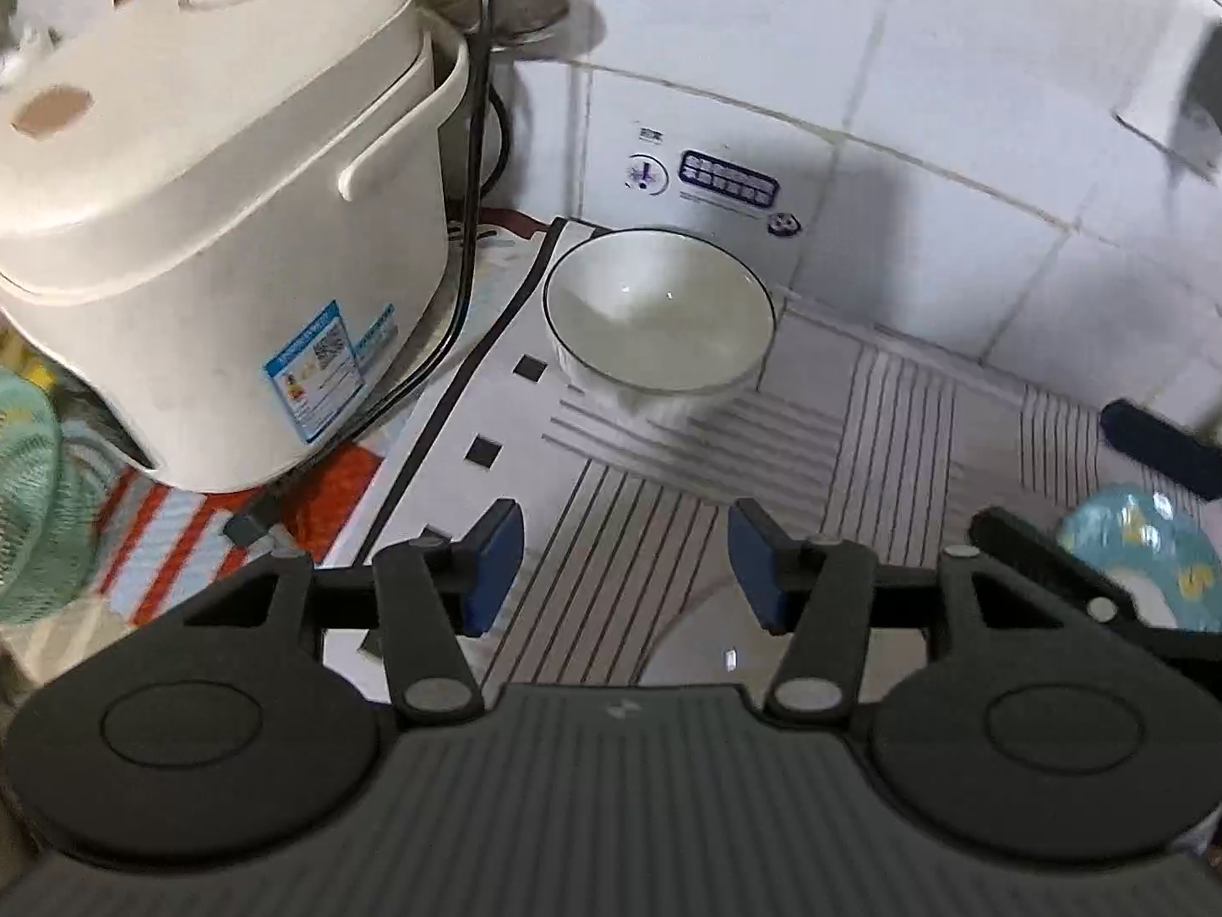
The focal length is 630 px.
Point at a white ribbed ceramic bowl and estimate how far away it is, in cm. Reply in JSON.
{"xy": [659, 317], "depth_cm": 37.2}
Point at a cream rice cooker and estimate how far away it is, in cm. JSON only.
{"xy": [207, 249], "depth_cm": 17.5}
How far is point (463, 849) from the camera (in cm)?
3.9
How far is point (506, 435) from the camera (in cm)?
32.3
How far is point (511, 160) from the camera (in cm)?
40.7
